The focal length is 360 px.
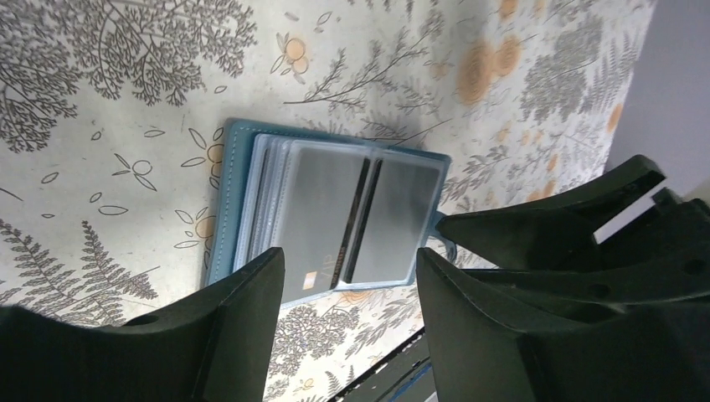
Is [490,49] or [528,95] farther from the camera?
[528,95]

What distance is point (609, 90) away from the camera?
45.6 cm

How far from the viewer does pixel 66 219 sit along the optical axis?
137mm

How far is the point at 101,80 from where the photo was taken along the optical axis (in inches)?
5.06

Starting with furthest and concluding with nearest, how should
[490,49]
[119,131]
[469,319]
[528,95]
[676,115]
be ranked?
1. [676,115]
2. [528,95]
3. [490,49]
4. [119,131]
5. [469,319]

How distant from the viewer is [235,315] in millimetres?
88

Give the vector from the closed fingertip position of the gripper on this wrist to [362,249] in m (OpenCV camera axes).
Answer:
(0.006, 0.010, 0.084)

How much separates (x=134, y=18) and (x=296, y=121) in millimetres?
79

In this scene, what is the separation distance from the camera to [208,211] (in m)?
0.173

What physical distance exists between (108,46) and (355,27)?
0.369ft

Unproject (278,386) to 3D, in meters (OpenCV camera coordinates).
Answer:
(-0.055, 0.128, 0.252)

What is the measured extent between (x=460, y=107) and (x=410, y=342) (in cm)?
22.8

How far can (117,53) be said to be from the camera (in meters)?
0.128

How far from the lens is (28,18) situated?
0.367 feet

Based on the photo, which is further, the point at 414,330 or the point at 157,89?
the point at 414,330

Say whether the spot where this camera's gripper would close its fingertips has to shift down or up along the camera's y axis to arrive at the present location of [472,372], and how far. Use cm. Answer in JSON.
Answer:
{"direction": "down", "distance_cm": 1.9}

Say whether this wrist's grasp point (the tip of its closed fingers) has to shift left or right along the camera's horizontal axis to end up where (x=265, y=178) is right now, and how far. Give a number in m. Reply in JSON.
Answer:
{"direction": "left", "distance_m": 0.042}

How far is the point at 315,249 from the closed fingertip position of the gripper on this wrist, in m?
0.061

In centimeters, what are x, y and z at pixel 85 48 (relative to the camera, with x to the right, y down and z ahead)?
(-9.3, -5.4, 12.3)

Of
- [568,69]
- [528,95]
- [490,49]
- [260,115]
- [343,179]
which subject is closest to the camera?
[260,115]

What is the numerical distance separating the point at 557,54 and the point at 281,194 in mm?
307

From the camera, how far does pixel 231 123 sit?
0.164 metres

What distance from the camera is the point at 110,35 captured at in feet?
0.411

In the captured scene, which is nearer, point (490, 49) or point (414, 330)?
point (490, 49)

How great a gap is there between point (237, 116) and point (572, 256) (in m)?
0.208

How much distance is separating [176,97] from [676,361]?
16.4 cm

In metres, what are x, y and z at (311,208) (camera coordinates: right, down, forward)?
(-0.025, 0.002, 0.194)
